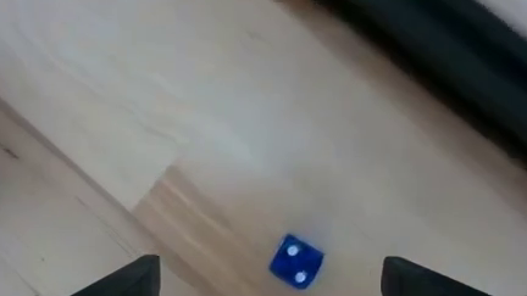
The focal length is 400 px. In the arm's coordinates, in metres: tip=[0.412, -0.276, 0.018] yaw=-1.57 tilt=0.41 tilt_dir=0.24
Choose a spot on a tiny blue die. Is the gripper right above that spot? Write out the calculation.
Tiny blue die: pixel (297, 262)
Where the gripper would land: (273, 264)
Offset right in the image: about 0.007 m
Offset up in the image: about 0.001 m
Image right, in the arm's axes = (cos(yaw), sin(yaw)) = (cos(-1.57), sin(-1.57)) = (0.001, -1.000)
Image up, in the arm's axes = (-sin(yaw), cos(yaw)) = (1.000, 0.001)
Move = offset right * image right + offset up * image up = 0.007 * (0.001, -1.000) + 0.001 * (1.000, 0.001) = (0.001, -0.007) m
New position = tip + move = (0.412, -0.276) + (0.001, -0.007) = (0.413, -0.283) m
Distance to move = sqrt(0.001^2 + (-0.007)^2) = 0.007 m
Lined up (within 0.02 m)? 0.007 < 0.02, so yes
